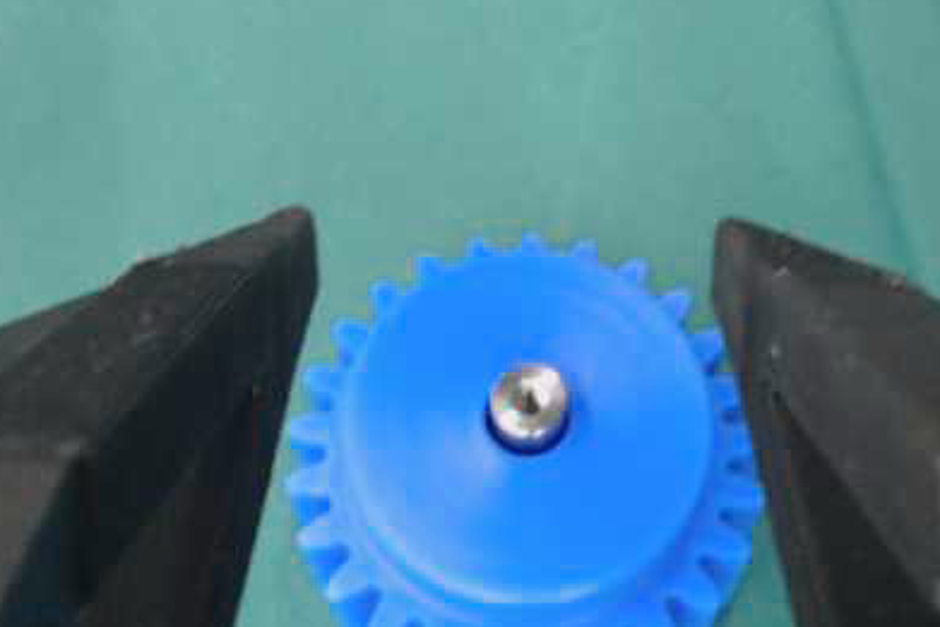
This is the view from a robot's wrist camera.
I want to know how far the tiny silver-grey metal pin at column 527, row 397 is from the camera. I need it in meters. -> 0.247 m.
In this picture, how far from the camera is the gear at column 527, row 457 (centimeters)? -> 24.6 cm.
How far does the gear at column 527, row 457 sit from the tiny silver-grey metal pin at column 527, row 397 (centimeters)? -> 0.9 cm.
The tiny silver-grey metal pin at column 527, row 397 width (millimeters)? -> 12 mm.
